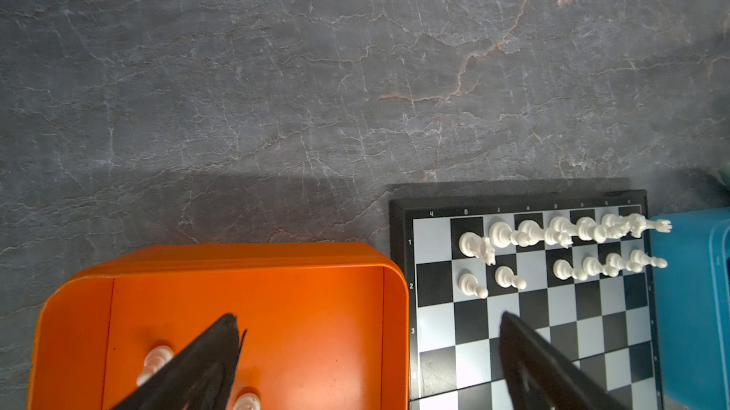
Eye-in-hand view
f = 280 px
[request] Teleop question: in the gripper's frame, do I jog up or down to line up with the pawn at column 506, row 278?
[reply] down
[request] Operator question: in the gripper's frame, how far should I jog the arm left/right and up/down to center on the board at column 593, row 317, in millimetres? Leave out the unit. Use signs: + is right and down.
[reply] [212, 145]
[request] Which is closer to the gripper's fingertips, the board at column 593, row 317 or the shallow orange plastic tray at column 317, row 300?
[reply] shallow orange plastic tray
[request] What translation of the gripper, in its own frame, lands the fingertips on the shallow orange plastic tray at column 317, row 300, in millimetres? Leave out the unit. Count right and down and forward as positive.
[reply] [-39, 89, 84]
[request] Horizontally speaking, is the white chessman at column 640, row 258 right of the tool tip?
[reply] Yes
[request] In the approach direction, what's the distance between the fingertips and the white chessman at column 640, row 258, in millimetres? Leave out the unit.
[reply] 140
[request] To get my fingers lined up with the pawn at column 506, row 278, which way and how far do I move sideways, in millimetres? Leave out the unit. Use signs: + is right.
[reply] 113
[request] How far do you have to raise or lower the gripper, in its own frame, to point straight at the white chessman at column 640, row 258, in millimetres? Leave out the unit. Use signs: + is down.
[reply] 106
